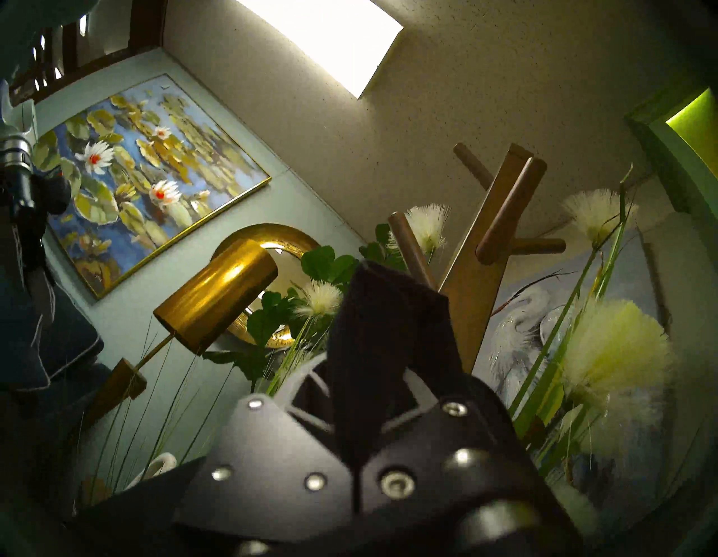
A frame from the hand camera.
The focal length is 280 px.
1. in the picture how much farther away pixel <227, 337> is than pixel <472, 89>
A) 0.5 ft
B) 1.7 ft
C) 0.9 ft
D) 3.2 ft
C
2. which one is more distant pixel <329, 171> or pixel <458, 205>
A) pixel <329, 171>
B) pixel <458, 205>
A
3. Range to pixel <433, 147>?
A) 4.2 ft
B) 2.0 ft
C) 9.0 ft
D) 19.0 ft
A
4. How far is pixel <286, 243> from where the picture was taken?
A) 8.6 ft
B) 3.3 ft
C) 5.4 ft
C
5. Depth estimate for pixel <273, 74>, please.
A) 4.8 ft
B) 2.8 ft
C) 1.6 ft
A
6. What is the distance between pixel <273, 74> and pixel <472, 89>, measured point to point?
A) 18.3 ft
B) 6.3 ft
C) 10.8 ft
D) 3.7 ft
D
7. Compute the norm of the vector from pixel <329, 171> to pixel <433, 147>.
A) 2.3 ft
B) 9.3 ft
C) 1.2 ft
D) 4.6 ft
A
